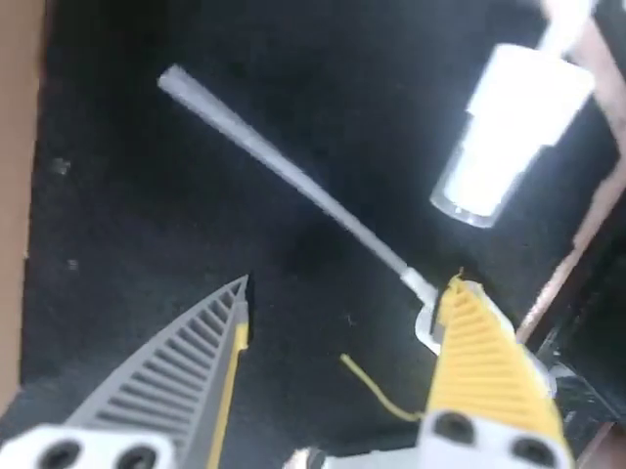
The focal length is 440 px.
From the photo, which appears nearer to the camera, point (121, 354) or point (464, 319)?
point (464, 319)

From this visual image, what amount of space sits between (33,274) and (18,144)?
0.05 m

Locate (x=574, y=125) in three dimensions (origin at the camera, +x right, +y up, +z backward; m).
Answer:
(0.076, 0.029, -0.124)

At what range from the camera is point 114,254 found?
143mm

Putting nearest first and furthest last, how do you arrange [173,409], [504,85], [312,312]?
[173,409] → [504,85] → [312,312]

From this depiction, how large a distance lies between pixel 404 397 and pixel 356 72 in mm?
107

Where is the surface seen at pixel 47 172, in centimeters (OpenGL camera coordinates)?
(-7.8, 1.7, -13.6)

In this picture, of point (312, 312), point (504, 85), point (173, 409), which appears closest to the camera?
point (173, 409)

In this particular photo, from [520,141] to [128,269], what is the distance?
122mm

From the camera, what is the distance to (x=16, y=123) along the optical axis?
121 mm

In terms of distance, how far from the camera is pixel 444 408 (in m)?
0.08

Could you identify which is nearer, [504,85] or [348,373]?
[504,85]

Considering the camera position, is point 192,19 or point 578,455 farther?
point 578,455

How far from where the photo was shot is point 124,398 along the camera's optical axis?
8.4 cm

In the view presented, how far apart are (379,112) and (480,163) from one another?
31 mm

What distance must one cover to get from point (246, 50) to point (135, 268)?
0.251ft

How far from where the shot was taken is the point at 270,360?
15.2 cm

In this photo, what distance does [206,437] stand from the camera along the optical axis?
8.6cm

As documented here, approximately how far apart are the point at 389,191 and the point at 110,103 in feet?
0.28

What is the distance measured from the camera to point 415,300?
0.14 meters

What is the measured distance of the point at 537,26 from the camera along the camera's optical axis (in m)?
0.12

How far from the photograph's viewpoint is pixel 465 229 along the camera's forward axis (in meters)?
0.13

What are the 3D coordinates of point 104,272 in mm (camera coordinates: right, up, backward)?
(-65, -14, -145)
